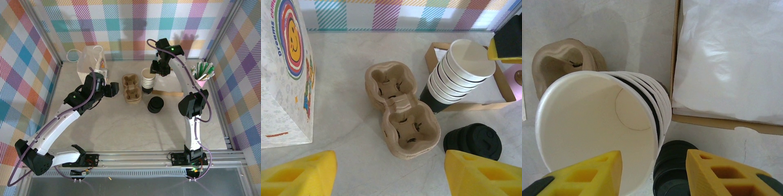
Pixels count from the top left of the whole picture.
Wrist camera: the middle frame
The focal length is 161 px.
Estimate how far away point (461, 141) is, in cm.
34.7
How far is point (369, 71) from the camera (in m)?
0.362
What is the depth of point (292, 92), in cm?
22.4
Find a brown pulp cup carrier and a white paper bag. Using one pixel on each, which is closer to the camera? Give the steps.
Brown pulp cup carrier: at (401, 110), depth ≈ 33.4 cm
White paper bag: at (285, 69), depth ≈ 19.8 cm
Depths: 19.8 < 33.4
Answer: white paper bag
